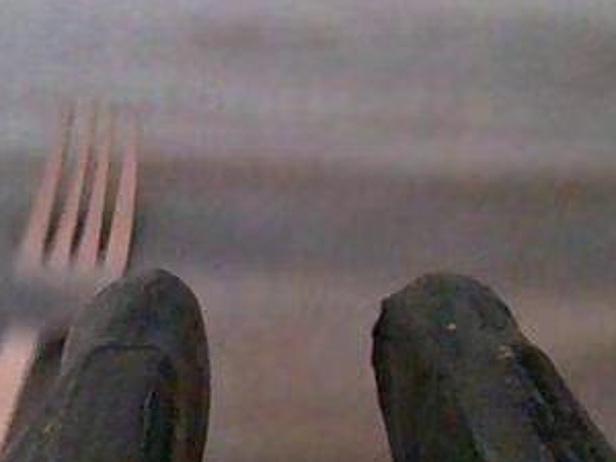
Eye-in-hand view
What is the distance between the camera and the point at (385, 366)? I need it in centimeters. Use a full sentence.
From where the picture was taken, the point at (385, 366) is about 10.0 centimeters away.
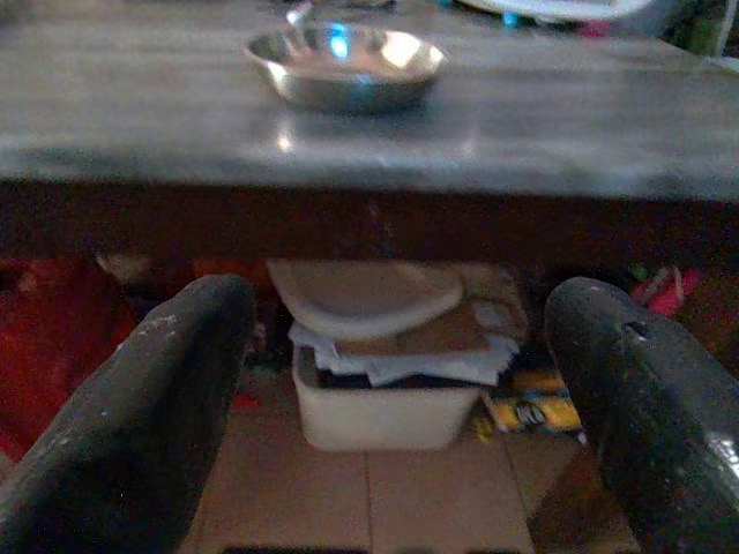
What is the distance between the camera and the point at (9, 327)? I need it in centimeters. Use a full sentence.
From where the picture was taken, the point at (9, 327) is about 43.1 centimeters away.
